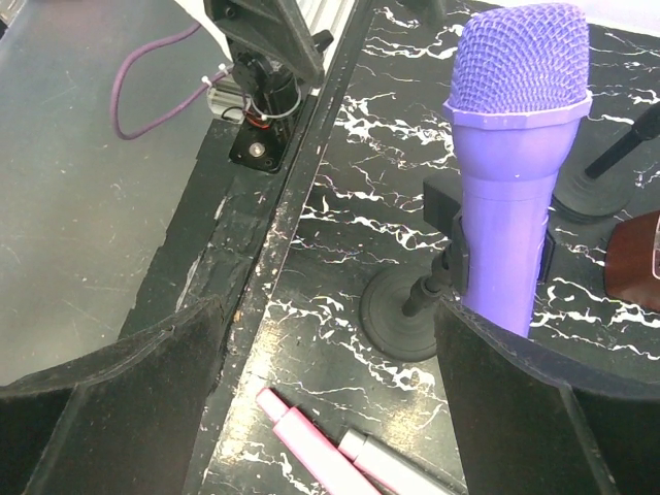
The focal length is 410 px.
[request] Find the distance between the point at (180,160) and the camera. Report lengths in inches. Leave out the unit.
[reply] 20.9
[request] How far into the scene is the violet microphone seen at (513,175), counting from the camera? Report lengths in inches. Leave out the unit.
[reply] 5.7
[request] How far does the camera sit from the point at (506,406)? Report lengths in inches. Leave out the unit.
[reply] 3.5
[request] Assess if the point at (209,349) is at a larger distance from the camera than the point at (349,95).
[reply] no
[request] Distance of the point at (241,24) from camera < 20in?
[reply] yes
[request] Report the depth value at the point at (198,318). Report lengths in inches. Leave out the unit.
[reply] 4.8
